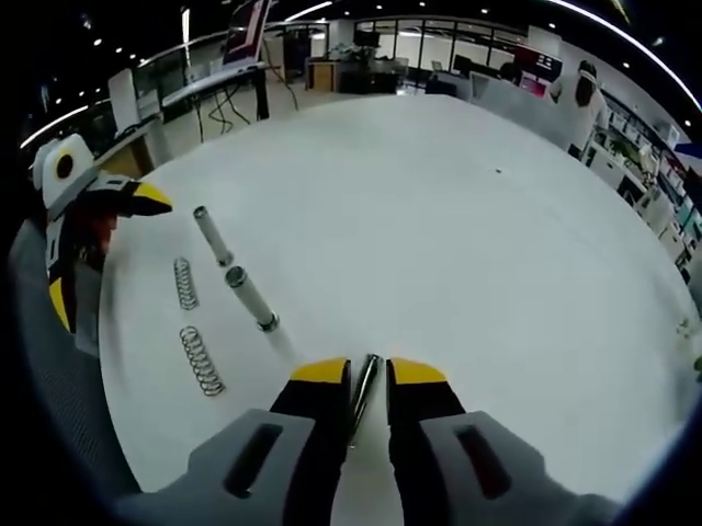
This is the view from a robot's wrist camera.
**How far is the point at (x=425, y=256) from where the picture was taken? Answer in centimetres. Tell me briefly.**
Approximately 19.3 cm.

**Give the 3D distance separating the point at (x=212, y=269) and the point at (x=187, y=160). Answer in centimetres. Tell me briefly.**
About 36.0 cm apart.

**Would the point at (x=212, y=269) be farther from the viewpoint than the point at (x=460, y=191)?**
no

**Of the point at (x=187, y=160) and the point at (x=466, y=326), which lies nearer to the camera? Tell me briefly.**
Should be the point at (x=466, y=326).

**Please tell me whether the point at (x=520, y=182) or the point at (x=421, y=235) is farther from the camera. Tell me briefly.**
The point at (x=520, y=182), I'd say.

